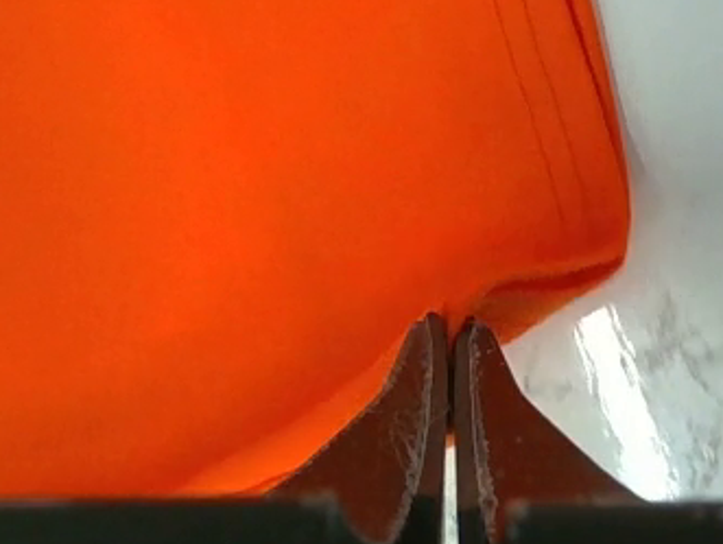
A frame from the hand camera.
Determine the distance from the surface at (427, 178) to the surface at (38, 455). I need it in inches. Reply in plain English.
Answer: The surface at (427, 178) and the surface at (38, 455) sit about 6.9 inches from each other.
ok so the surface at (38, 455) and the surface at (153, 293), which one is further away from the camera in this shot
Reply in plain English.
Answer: Between the surface at (38, 455) and the surface at (153, 293), the one lying at greater depth is the surface at (38, 455).
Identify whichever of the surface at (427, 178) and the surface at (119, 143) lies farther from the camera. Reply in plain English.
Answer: Of the surface at (427, 178) and the surface at (119, 143), the camera is farther from the surface at (119, 143).
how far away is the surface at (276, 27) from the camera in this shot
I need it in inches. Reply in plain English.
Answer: The z-distance from the camera to the surface at (276, 27) is 8.5 inches.
